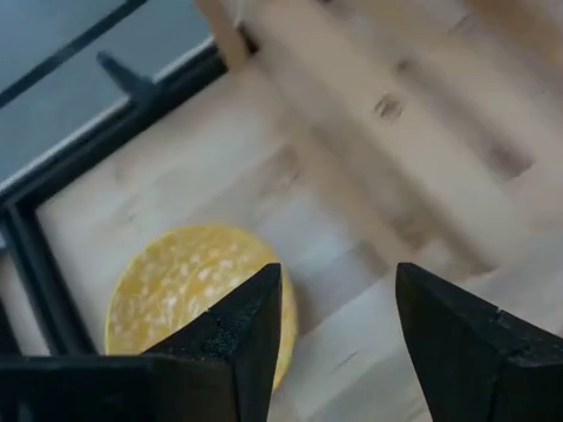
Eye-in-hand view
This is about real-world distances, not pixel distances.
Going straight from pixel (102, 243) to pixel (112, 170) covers 0.066 metres.
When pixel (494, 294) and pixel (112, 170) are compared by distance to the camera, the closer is pixel (494, 294).
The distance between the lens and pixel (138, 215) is 0.329 metres.
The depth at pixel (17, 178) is 0.359 metres.
